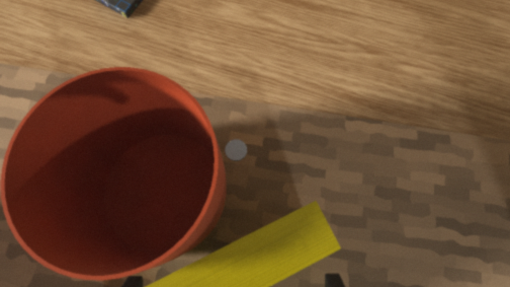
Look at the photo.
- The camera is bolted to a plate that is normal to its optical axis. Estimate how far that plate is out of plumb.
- 76°
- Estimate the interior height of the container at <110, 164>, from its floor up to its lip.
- 12.7 centimeters
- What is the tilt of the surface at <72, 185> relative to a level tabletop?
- 88°
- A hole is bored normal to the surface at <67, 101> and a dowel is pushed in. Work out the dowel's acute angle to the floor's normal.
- 90°
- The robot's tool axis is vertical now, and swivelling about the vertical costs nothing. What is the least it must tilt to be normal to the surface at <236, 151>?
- 0°
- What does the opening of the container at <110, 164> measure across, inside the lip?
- 11.6 centimeters
